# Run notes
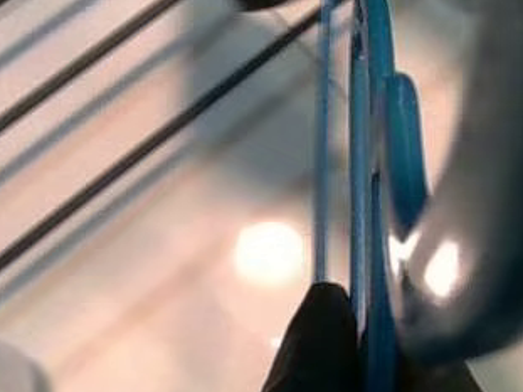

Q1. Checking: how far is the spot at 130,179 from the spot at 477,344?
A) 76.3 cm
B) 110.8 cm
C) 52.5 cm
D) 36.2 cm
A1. A

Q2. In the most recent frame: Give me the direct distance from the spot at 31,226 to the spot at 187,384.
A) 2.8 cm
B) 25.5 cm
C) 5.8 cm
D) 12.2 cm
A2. B

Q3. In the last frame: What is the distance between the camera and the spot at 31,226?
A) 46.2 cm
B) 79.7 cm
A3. B

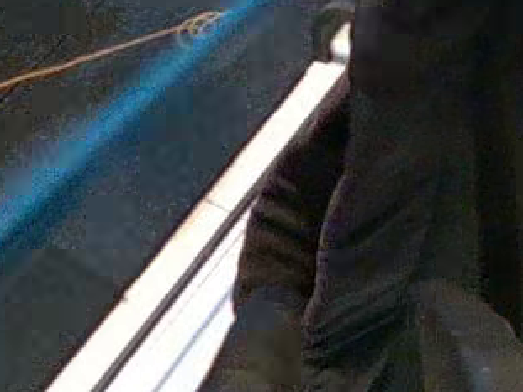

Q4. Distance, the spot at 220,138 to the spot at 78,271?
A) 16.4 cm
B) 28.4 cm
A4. B

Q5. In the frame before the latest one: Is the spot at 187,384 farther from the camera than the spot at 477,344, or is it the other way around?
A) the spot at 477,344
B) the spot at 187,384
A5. B

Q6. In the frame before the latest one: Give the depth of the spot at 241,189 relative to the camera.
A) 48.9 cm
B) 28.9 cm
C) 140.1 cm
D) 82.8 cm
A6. D

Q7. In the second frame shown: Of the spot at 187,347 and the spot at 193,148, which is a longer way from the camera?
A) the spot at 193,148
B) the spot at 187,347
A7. A

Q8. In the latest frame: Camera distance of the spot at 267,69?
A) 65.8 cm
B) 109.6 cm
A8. B

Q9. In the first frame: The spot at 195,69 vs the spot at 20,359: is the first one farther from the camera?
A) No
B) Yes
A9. B

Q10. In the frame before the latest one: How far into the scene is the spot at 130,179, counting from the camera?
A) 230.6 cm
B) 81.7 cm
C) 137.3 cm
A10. B

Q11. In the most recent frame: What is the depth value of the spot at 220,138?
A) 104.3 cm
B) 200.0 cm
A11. A

